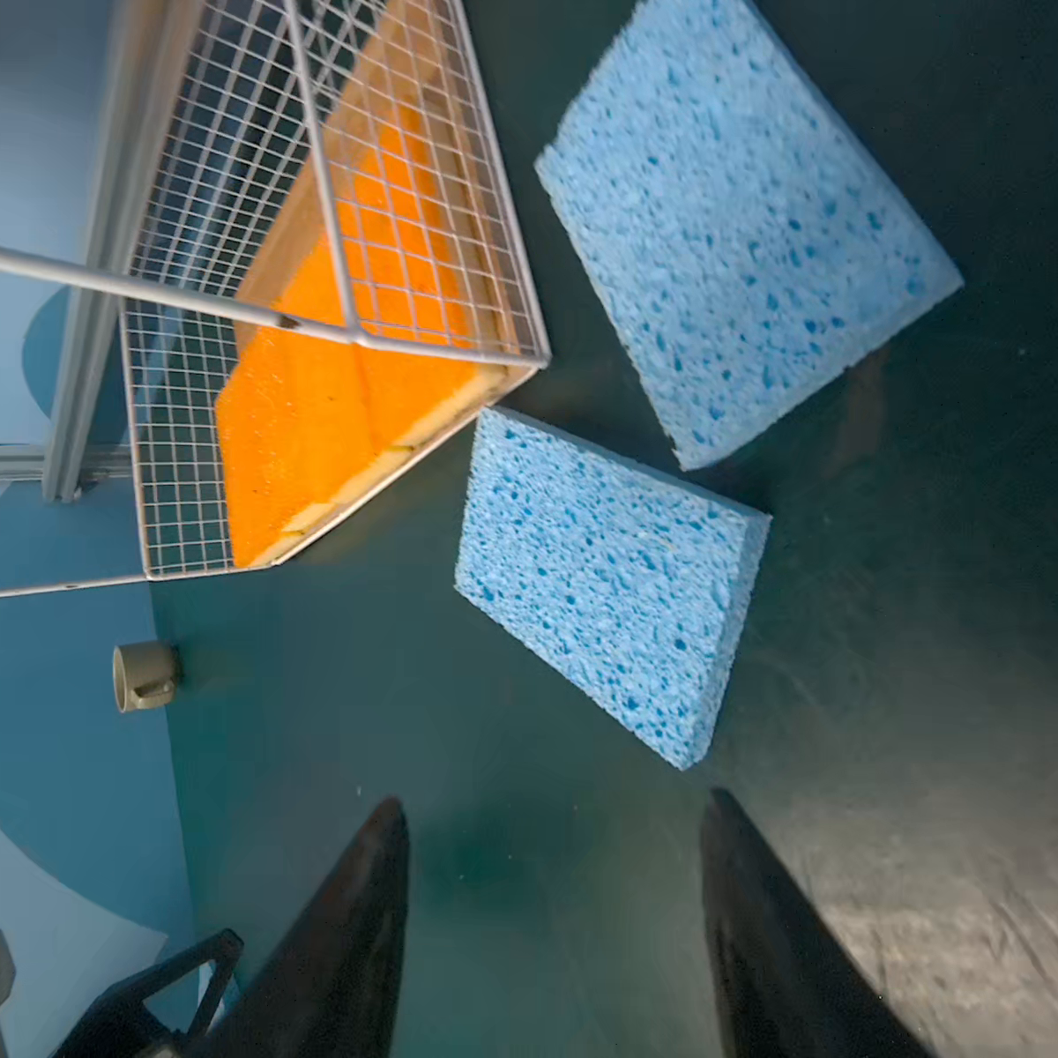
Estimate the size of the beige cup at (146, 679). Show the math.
Real size ≈ 6.4 cm
Endpoints: (141, 643), (150, 707)
Size in pixels = √((150 − 141)² + (707 − 643)²) = 65 px
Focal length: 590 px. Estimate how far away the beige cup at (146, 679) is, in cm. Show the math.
Depth = focal length × real size ÷ size in pixels = 590 × 6.4 ÷ 65 = 58.1 cm
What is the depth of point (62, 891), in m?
0.650
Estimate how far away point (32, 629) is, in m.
0.710
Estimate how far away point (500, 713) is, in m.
0.259
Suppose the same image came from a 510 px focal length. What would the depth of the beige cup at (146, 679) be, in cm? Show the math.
Depth = focal length × real size ÷ size in pixels = 510 × 6.4 ÷ 65 = 50.2 cm
